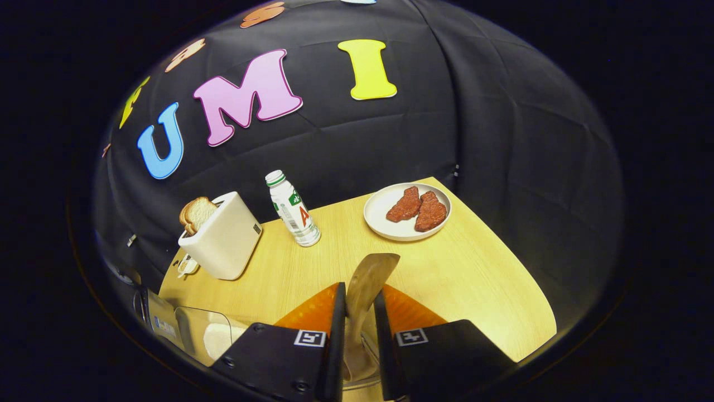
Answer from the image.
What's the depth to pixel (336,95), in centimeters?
45.4 centimeters
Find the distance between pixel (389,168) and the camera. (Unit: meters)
0.628 meters
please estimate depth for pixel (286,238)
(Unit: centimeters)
43.1 centimeters
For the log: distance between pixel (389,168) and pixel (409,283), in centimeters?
48.1 centimeters
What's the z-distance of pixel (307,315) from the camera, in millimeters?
88 millimeters
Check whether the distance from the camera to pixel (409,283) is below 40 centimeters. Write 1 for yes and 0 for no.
1
